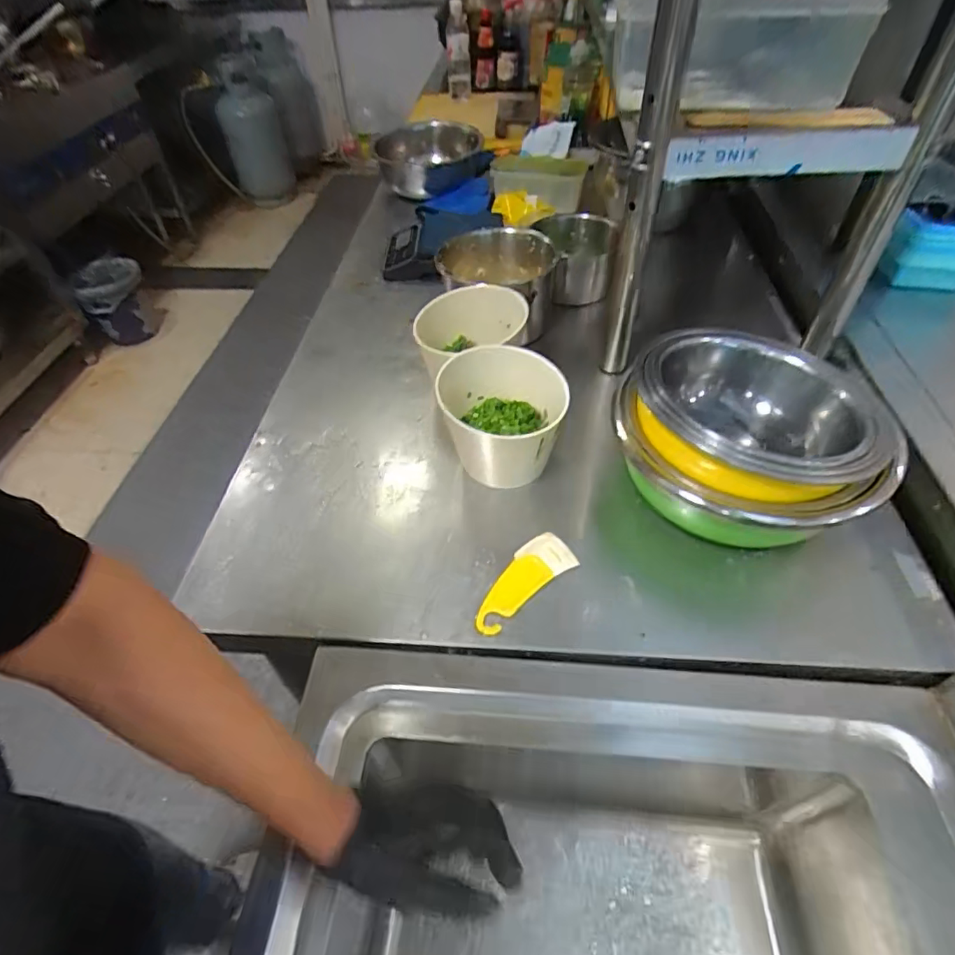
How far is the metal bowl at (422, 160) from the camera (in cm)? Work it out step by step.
Edges: (373, 149), (483, 149)
Physical size ≈ 23.2 cm
Apparent size = 483 − 373 = 110 px
Focal length ≈ 550 px
Depth = focal length × physical size ÷ apparent size = 550 × 23.2 ÷ 110 = 116.0 cm
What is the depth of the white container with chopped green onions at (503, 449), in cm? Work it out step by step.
Edges: (502, 345), (502, 489)
Physical size ≈ 16.6 cm
Apparent size = 489 − 345 = 144 px
Depth = focal length × physical size ÷ apparent size = 550 × 16.6 ÷ 144 = 63.4 cm
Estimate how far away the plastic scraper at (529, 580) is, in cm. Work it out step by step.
Edges: (474, 624), (567, 545)
Physical size ≈ 12.4 cm
Apparent size = √((567 − 474)² + (624 − 545)²) = 122 px
Depth = focal length × physical size ÷ apparent size = 550 × 12.4 ÷ 122 = 55.9 cm
